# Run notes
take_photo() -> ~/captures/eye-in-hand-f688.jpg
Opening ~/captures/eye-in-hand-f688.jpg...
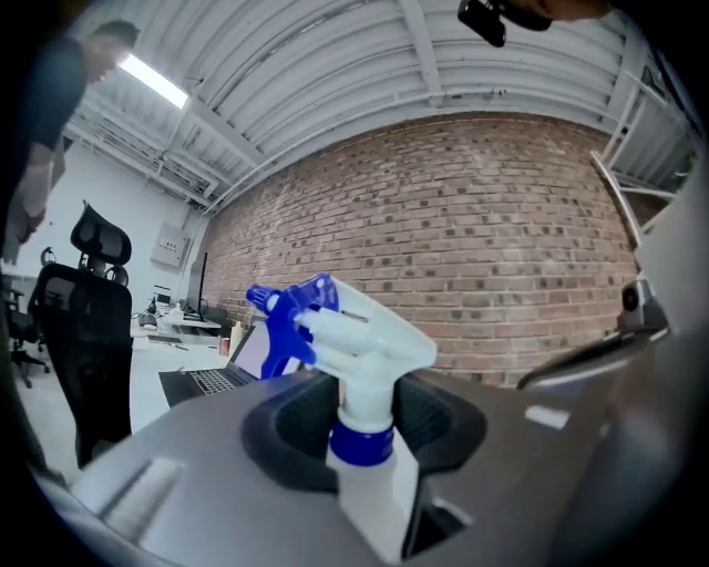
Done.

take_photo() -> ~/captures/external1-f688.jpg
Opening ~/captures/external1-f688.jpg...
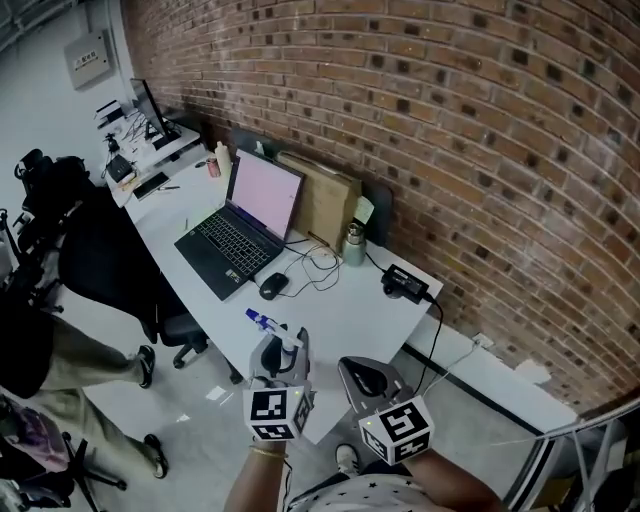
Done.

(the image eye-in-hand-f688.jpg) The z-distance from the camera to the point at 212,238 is 187.2 centimeters.
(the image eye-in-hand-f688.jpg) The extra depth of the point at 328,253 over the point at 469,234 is 27.6 centimeters.
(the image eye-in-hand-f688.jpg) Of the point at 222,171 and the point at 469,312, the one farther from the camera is the point at 222,171.
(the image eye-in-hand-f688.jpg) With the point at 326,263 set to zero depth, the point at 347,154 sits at 21.2 centimeters.
